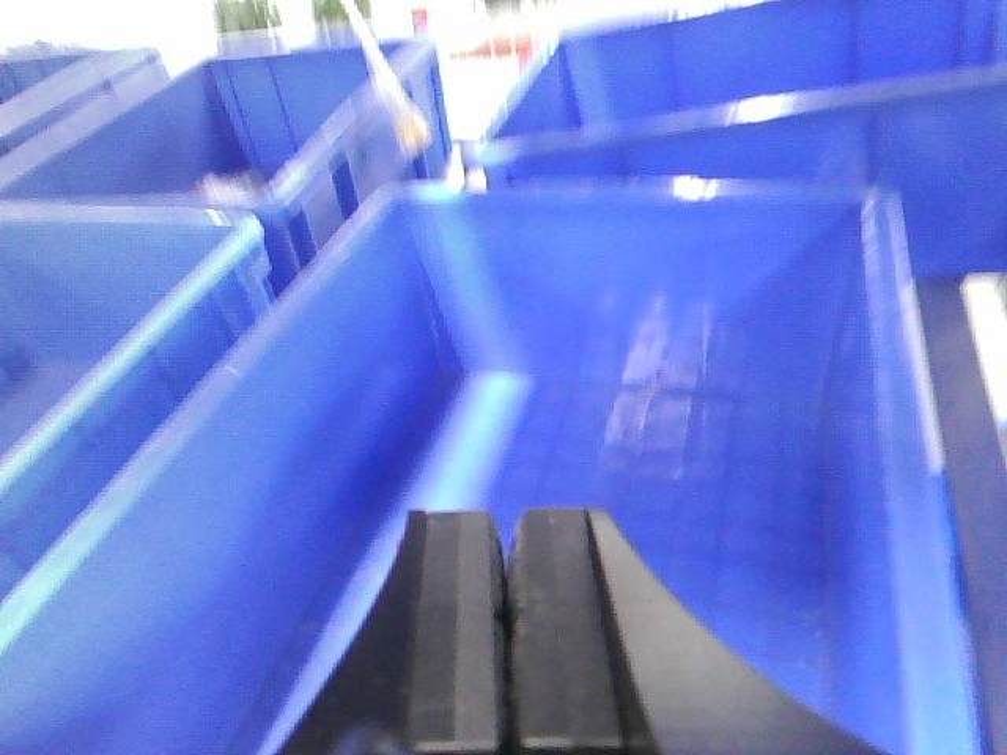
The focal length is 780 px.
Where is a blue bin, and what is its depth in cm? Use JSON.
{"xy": [694, 368], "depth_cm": 59.8}
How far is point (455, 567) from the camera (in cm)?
10.1
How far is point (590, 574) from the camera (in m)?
0.101
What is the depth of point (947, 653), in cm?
24.9
